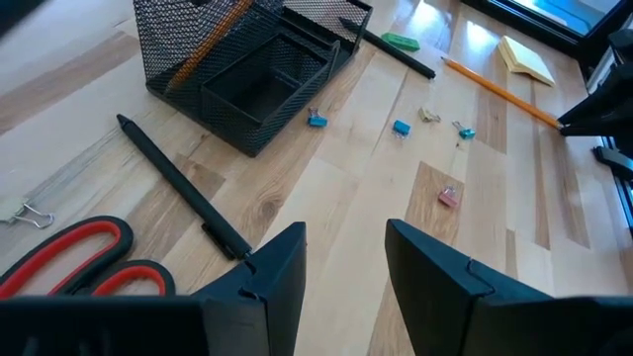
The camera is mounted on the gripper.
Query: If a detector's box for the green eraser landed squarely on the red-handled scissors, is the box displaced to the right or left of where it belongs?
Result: left
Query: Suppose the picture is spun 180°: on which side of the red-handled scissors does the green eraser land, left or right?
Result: left
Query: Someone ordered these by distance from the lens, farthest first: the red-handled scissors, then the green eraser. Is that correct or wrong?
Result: wrong
